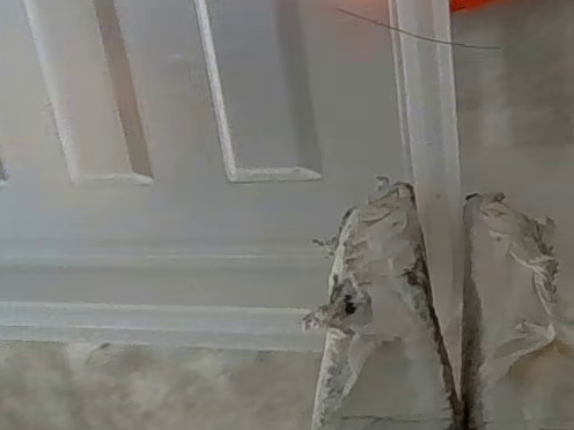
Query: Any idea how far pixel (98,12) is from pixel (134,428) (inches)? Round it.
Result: 7
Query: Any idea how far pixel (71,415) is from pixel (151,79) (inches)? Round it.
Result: 7
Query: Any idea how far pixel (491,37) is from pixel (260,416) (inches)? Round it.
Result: 7
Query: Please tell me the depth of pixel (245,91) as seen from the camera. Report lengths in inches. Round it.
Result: 8
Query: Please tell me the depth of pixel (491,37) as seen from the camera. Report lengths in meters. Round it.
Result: 0.19
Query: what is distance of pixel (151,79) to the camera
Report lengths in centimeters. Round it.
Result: 22
